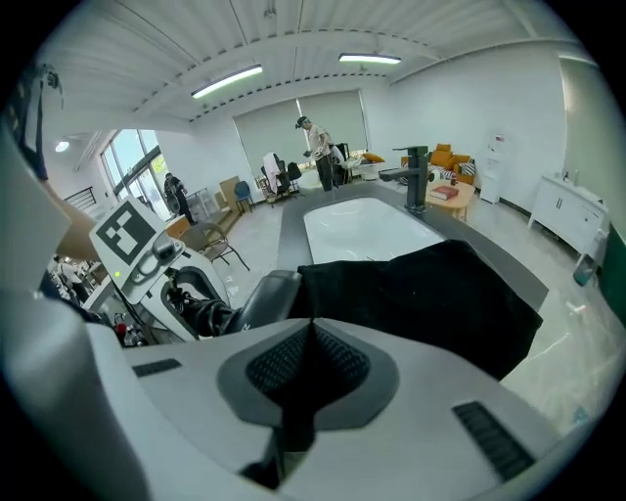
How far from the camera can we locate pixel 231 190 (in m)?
3.787

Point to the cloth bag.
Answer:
(422, 294)

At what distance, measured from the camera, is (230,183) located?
3.696 m

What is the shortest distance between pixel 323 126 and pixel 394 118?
216.7 cm

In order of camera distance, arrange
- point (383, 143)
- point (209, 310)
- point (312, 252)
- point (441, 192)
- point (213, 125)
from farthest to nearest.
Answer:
point (383, 143) → point (213, 125) → point (441, 192) → point (312, 252) → point (209, 310)

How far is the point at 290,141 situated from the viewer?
3519 millimetres

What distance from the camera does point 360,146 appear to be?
377.8 centimetres

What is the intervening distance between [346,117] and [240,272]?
4.644m

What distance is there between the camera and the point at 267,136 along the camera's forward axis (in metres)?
3.345

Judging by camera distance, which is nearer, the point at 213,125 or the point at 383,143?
the point at 213,125

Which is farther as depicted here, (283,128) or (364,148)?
(364,148)

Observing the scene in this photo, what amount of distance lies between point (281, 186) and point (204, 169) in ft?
7.860

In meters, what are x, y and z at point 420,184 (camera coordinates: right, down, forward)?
(0.301, -0.175, 0.343)

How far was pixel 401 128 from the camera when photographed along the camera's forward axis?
10.530 feet

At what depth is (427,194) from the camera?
3.799 feet

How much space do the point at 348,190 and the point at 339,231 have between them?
0.312 m

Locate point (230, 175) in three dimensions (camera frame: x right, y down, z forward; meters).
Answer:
(-2.333, -2.016, 3.628)

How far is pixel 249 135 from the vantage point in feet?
10.614
